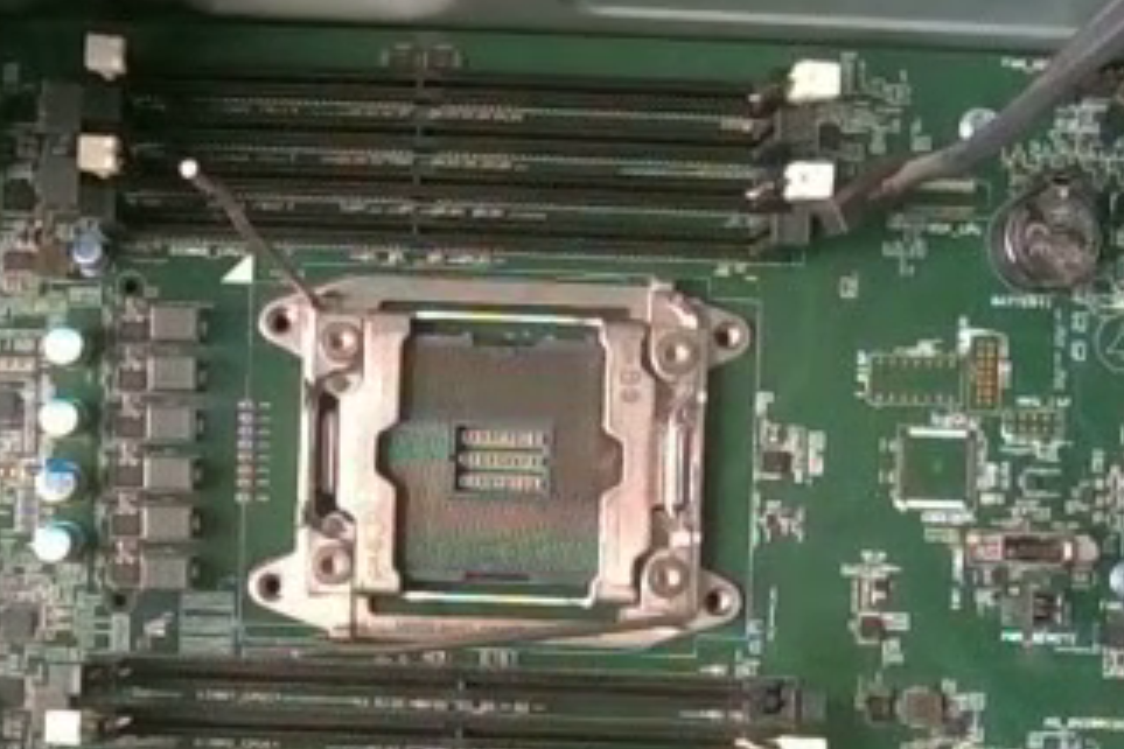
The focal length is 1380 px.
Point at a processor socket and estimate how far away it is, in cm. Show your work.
Location: (502, 428)
Opposite edges: (302, 456), (701, 467)
Size in pixels = √((701 − 302)² + (467 − 456)²) = 399 px
True size ≈ 8.4 cm
Depth = focal length × true size / size in pixels = 1380 × 8.4 / 399 = 29.1 cm
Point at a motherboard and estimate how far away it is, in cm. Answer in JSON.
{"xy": [425, 512], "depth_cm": 29.2}
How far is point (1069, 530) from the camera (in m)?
0.29
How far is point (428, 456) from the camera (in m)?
0.29
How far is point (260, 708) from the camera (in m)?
0.29
